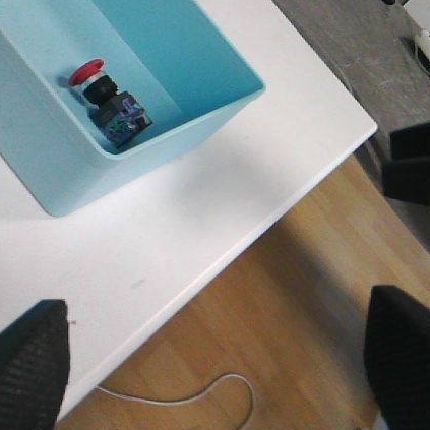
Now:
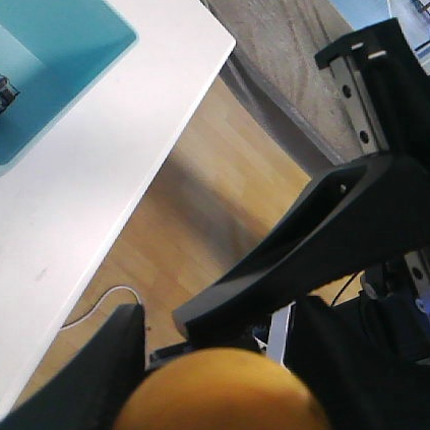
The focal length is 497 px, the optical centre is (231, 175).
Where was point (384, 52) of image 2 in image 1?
moved
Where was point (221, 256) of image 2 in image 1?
[350, 371]
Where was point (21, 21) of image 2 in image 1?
[172, 74]
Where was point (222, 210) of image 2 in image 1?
[357, 321]
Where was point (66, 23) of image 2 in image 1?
[207, 77]
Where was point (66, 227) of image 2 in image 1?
[170, 249]
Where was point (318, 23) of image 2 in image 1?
out of view
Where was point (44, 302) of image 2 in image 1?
[133, 310]
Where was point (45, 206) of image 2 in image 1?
[155, 226]
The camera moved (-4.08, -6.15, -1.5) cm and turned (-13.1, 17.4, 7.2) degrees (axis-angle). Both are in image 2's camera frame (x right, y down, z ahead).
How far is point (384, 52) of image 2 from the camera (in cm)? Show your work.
Same point in image 1: it moved, so can't triangulate
Estimated depth ~ 14.5 cm
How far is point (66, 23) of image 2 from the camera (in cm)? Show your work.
Same point in image 1: (207, 77)
Lens distortion: small
Without the rotation = (207, 77) rotated by (13.1, -17.4, -7.2) degrees = (17, -47)
Shift in y = -47 - 23 = -70 px
Pixels from centre = -47 - 175 = -222 px
Depth = (focal length * move down - pixels from centre * move ahead) / shift = (497 * (-6.15) - (-222) * (-1.5)) / (-70) = (-3056.55 - 333) / (-70) = -3389.55 / (-70) = 48.4 cm
